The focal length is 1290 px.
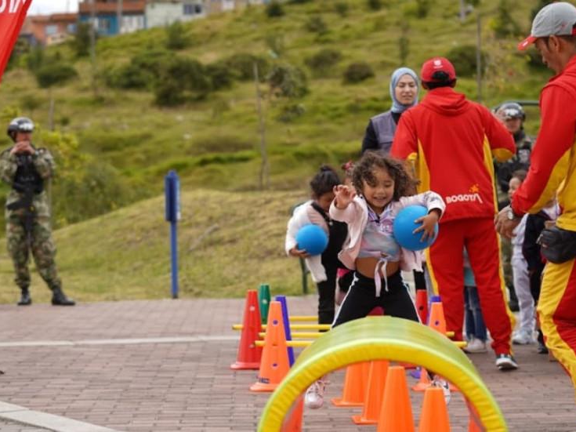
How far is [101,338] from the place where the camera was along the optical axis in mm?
12152

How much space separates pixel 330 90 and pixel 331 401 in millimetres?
61073

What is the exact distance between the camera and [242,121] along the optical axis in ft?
210

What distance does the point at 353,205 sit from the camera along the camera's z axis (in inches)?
308

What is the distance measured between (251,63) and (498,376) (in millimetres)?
70240

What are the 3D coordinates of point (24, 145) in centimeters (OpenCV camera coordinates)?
(-310, -83, 1518)

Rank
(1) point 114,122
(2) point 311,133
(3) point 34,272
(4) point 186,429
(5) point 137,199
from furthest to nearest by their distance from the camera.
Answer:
(1) point 114,122 > (2) point 311,133 > (5) point 137,199 > (3) point 34,272 > (4) point 186,429

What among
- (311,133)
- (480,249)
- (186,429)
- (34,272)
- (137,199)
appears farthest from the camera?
(311,133)

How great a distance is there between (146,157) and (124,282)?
125 ft

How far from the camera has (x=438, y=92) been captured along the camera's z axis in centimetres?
952

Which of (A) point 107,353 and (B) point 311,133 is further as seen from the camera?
(B) point 311,133

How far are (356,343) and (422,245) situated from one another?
283 cm

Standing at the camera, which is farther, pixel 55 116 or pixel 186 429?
pixel 55 116

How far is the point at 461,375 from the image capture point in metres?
5.09

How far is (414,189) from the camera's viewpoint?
811 cm

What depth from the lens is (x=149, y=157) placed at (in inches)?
2385

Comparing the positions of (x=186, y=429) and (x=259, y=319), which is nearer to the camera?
(x=186, y=429)

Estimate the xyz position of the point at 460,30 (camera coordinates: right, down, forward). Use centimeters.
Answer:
(1053, -1134, 7850)

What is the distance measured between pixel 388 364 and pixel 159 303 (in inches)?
384

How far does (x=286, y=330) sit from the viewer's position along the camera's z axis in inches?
356

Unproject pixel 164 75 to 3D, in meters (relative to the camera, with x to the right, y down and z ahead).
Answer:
(-7.17, -8.18, 75.05)

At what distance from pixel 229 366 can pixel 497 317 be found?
2150 mm

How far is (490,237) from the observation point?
9.28 m
